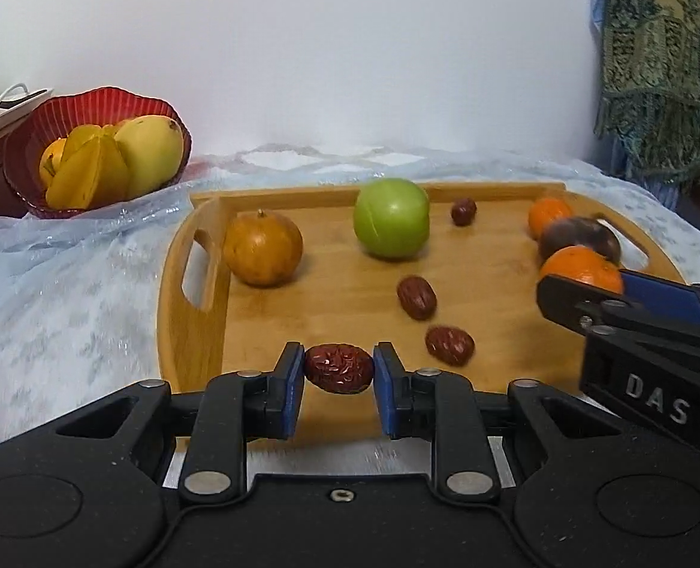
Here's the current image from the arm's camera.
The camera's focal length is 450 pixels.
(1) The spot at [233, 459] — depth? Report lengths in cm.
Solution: 6.9
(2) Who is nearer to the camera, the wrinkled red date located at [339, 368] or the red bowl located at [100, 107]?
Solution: wrinkled red date
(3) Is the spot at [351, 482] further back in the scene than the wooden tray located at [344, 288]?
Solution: no
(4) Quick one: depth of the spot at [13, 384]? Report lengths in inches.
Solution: 9.0
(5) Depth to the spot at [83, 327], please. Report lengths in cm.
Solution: 27.3
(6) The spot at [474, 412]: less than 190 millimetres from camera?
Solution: yes
